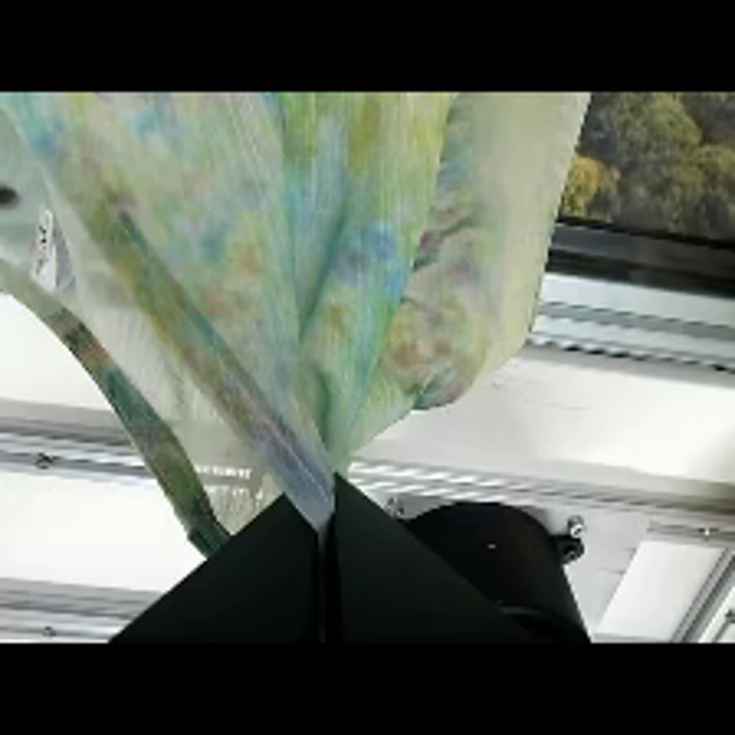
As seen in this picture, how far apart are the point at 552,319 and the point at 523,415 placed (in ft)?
0.182

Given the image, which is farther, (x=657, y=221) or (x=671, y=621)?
(x=671, y=621)

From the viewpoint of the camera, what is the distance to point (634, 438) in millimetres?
406

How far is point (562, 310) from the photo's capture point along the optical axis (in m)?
0.366

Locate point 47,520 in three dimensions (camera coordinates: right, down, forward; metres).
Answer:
(-0.158, 0.065, 0.437)

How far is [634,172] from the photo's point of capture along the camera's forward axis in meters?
0.332

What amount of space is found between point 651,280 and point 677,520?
15.4 centimetres

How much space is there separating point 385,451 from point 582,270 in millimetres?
138

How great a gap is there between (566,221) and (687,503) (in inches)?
7.54

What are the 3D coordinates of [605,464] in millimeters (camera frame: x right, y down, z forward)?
(158, 31, 415)

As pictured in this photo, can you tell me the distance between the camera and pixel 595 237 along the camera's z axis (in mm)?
348

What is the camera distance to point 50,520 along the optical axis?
437mm

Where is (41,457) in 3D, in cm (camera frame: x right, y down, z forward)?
(-15.2, 2.7, 41.1)

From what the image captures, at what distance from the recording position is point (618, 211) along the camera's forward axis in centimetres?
34.2

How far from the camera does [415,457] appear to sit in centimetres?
41.4

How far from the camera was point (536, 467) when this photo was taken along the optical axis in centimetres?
41.5

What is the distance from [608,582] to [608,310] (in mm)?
189

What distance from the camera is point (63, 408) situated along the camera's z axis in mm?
395

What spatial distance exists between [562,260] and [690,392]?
0.348ft
